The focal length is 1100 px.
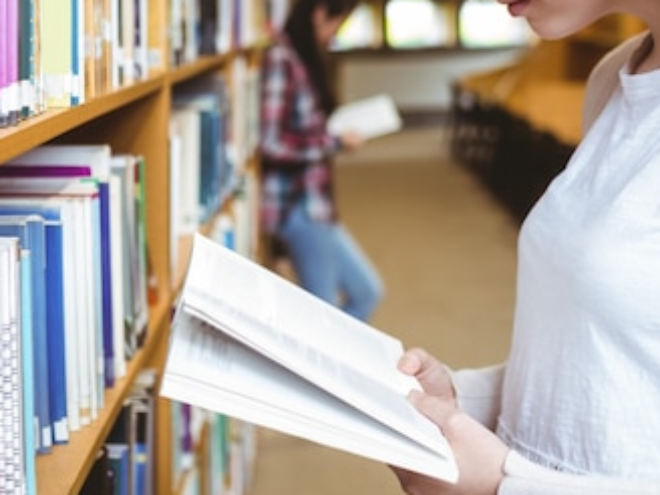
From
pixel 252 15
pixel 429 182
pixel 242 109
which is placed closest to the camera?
pixel 242 109

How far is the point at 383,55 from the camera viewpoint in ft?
50.5

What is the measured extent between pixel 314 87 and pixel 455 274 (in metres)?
2.57

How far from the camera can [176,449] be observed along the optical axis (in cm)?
206

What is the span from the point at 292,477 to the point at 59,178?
2.72 metres

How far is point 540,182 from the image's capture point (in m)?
7.45

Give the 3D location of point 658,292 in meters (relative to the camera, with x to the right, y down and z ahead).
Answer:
(0.32, 0.04, 1.11)

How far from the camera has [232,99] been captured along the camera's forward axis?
3.11m

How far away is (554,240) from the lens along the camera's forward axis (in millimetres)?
1211

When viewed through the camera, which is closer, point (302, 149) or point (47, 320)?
point (47, 320)

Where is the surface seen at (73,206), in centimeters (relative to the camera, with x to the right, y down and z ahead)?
(-30, -5, 126)

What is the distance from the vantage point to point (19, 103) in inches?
42.0

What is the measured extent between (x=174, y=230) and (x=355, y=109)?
2.95 m

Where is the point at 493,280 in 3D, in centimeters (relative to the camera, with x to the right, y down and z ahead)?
(96, 19, 657)

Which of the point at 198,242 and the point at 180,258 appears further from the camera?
the point at 180,258

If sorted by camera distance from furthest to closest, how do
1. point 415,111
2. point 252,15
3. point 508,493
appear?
point 415,111
point 252,15
point 508,493

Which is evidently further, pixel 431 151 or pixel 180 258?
pixel 431 151

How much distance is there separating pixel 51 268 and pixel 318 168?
10.0 ft

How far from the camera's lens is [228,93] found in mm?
3011

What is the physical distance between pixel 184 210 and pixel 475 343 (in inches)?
128

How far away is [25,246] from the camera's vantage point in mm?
1136

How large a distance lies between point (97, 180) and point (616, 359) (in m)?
0.66

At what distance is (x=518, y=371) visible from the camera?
1.30 m
